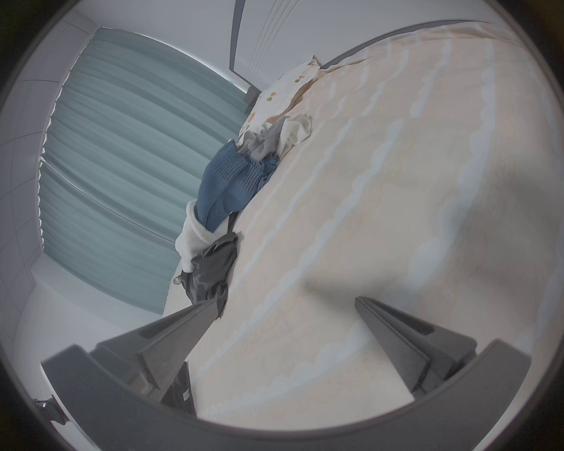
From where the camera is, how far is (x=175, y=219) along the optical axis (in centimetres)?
143.6

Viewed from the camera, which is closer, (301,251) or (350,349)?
(350,349)

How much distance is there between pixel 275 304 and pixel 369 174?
0.493 ft

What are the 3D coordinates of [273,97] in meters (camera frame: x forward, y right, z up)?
(0.458, -0.028, 0.474)

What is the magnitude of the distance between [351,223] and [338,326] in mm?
77

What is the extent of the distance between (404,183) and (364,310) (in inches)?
3.60

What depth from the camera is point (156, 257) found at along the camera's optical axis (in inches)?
60.17

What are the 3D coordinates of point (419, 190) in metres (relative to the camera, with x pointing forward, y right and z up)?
(0.080, 0.094, 0.024)

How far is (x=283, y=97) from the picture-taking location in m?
0.442

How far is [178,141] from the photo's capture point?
3.660 ft

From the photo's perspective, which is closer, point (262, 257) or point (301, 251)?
point (301, 251)

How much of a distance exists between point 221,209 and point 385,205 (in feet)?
1.019

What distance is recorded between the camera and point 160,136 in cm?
102.3

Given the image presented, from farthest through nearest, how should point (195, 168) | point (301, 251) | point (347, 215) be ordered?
point (195, 168) > point (301, 251) > point (347, 215)

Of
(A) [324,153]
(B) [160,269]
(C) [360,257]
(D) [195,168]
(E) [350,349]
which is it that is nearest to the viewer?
(E) [350,349]

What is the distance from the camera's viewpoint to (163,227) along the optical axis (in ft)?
4.661

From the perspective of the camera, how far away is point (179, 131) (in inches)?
42.49

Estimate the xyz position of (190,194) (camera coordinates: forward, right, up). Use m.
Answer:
(1.388, -0.922, 0.313)

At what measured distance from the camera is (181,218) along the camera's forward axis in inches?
57.44

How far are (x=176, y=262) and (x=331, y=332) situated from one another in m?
2.109

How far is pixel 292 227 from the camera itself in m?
0.176
